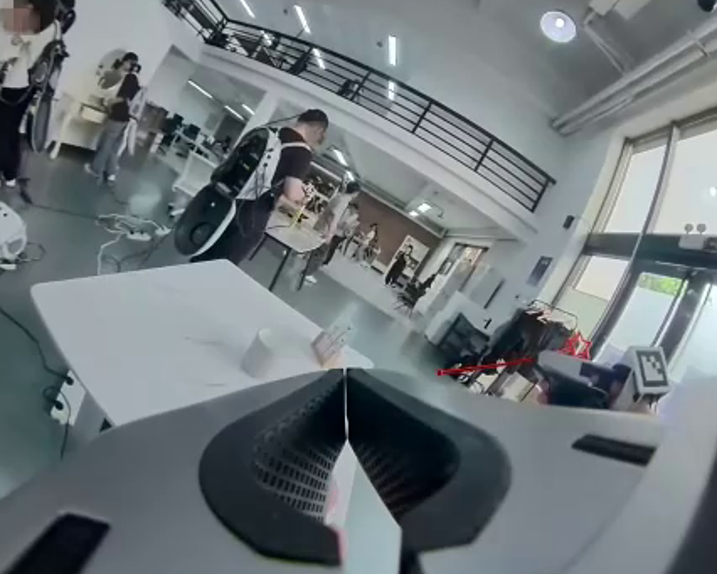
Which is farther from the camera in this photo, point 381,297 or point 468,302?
point 381,297

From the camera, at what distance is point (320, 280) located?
4213 millimetres

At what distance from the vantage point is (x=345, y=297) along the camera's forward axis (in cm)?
426.3

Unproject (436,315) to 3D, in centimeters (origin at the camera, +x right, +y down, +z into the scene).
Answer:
(144.4, 54.6, 468.0)

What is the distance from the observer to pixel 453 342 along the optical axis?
159.92 inches

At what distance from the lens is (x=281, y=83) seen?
359.1cm

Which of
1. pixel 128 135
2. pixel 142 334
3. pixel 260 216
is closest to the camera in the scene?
pixel 142 334

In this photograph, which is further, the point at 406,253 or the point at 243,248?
the point at 406,253

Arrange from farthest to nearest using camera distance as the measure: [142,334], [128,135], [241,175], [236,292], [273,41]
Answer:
[273,41] > [128,135] > [241,175] > [236,292] > [142,334]

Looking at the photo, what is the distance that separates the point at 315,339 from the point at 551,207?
4629 mm

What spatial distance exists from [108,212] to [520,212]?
5472mm

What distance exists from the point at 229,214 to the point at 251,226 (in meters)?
0.162

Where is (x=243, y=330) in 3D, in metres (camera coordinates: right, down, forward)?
(-0.313, 0.127, 0.662)

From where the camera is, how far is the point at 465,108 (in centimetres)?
374.7

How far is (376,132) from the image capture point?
367.8cm

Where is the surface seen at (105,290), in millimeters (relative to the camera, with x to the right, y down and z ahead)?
(-560, 31, 420)

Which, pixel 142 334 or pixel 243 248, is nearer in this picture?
pixel 142 334

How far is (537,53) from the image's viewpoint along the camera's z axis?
9.549ft

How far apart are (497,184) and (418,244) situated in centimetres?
197.8

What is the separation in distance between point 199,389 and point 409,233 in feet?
17.081

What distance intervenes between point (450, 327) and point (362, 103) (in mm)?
4272

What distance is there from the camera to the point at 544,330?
7.969 feet

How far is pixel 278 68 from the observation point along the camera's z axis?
3.740 meters
